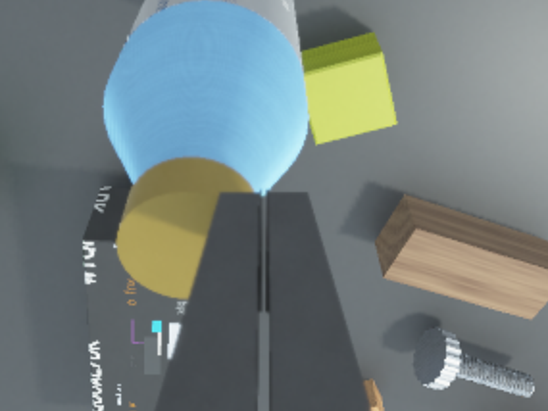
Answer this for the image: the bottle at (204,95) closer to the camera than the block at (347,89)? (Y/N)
Y
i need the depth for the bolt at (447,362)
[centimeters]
39.3 centimeters
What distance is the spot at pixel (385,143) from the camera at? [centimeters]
33.0 centimeters
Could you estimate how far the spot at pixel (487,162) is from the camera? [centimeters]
33.9 centimeters
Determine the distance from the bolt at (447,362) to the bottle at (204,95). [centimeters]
30.4 centimeters
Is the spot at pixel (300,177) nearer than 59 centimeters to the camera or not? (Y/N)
Y
